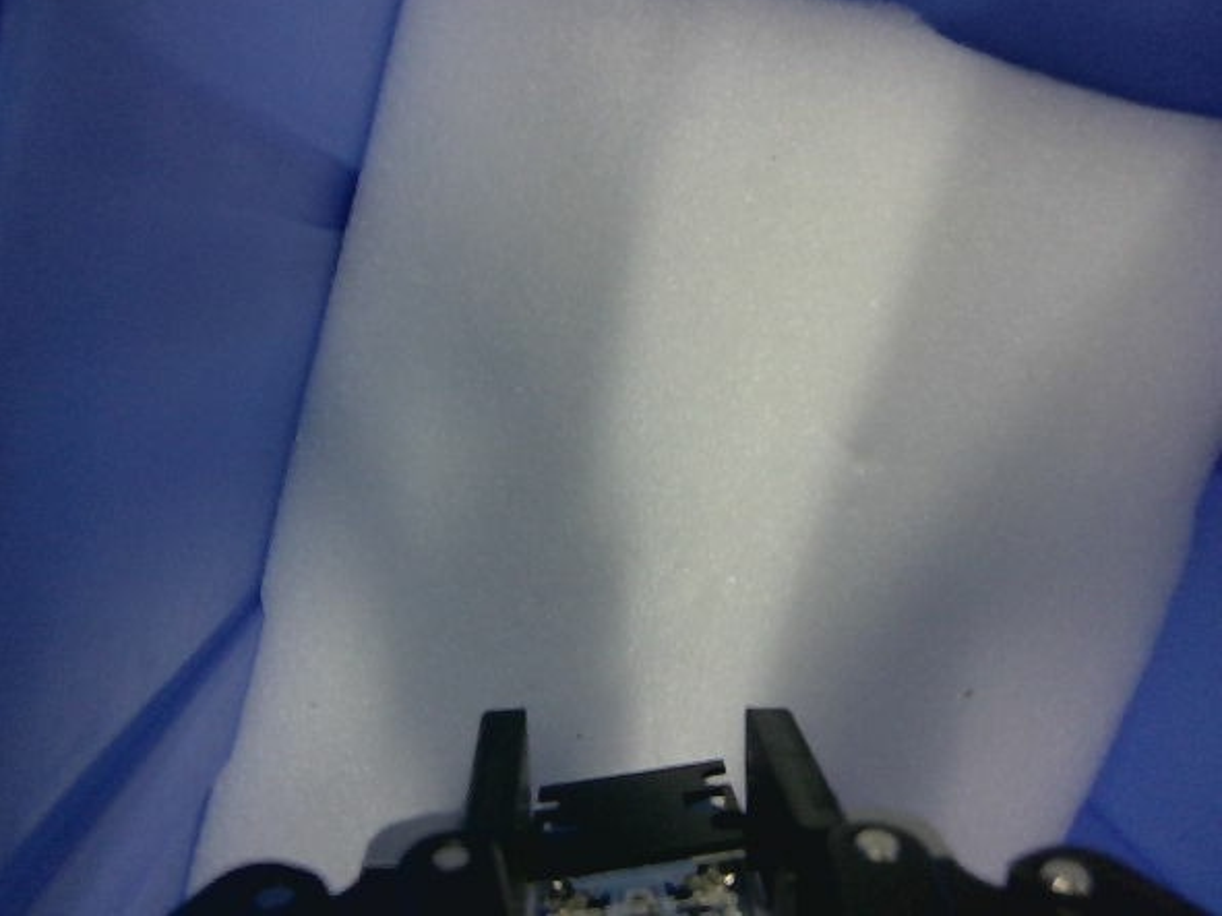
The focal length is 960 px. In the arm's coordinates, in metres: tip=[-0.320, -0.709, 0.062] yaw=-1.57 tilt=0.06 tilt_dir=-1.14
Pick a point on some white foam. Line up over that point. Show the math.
White foam: at (770, 362)
Going straight down, the gripper lands at: (636, 768)
Offset right in the image ~ 0.029 m
Offset up in the image ~ 0.066 m
Image right, in the arm's axes = (cos(yaw), sin(yaw)) = (cos(-1.57), sin(-1.57)) = (0.001, -1.000)
Image up, in the arm's axes = (-sin(yaw), cos(yaw)) = (1.000, 0.001)
Move = offset right * image right + offset up * image up = 0.029 * (0.001, -1.000) + 0.066 * (1.000, 0.001) = (0.066, -0.029) m
Target = tip + move = (-0.320, -0.709) + (0.066, -0.029) = (-0.254, -0.738) m
Length of the move = sqrt(0.066**2 + (-0.029)**2) = 0.072 m
Lined up before the move (within 0.02 m)? 0.072 >= 0.02, so no
